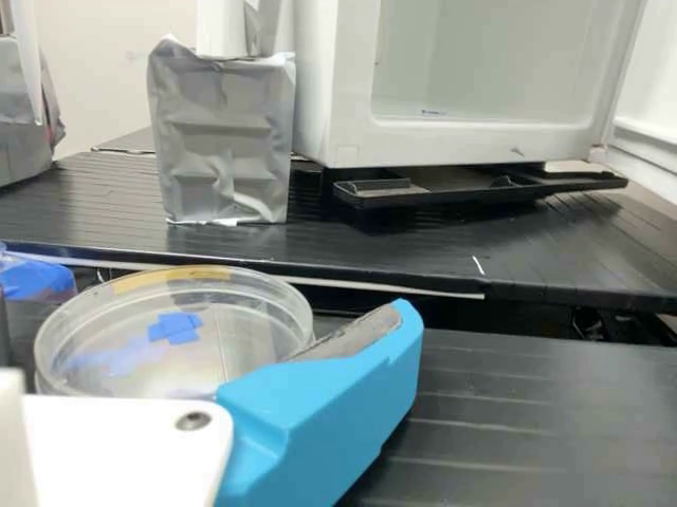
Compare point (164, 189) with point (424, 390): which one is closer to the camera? Point (424, 390)
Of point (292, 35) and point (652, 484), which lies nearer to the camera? Point (652, 484)
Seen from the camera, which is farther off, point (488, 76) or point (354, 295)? Point (488, 76)
